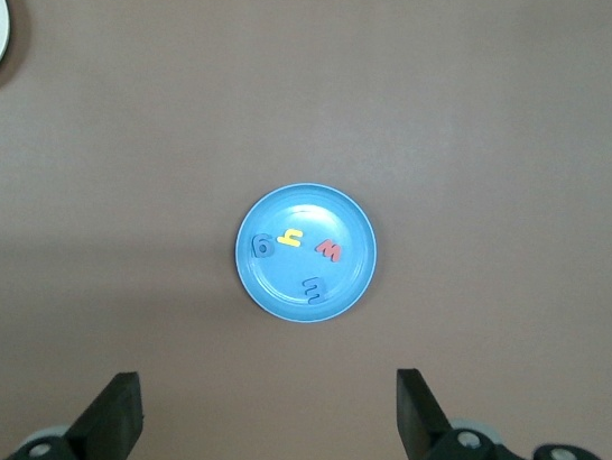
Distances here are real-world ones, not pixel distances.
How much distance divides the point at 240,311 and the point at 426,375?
29.2 cm

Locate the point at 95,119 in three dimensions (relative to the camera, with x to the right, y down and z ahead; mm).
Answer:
(-300, -158, 607)

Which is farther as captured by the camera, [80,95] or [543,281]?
[543,281]

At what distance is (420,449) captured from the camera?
12.2 centimetres

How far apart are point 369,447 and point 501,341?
253 millimetres

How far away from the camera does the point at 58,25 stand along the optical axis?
0.594 m

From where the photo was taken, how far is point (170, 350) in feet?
2.098

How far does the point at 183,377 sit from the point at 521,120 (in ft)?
2.035

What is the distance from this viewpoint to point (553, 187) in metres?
0.632

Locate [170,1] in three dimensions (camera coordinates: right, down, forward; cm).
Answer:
(-19.0, -32.1, 59.5)

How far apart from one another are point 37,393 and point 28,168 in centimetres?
33.2

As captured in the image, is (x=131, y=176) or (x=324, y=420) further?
(x=324, y=420)

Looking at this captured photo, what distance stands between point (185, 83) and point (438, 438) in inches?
23.39

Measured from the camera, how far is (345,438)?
2.158 ft

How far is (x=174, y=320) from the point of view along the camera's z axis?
2.085ft

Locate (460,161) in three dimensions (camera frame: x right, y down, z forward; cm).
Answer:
(22.2, -10.0, 62.6)

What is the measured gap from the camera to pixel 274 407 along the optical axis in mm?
651

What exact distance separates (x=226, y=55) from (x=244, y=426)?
21.40 inches

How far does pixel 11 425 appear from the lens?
2.108ft

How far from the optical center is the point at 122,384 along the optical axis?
13.7cm
